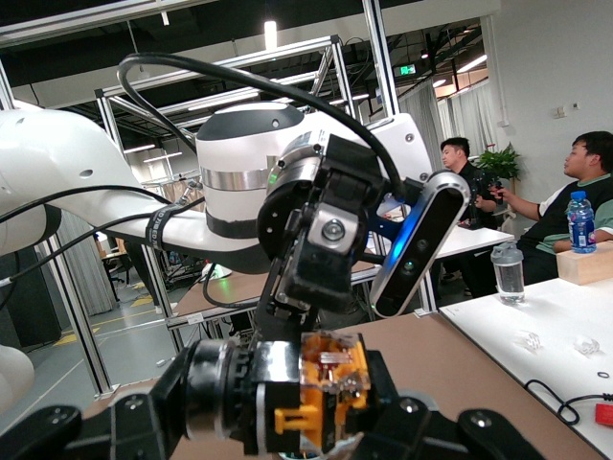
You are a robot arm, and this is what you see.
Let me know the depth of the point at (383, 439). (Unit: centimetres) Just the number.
9.1
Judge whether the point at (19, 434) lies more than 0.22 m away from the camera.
No
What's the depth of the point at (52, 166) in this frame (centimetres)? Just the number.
38.8
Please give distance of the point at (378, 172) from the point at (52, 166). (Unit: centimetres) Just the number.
36.6
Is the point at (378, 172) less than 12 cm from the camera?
No
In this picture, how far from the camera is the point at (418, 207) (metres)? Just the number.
0.212
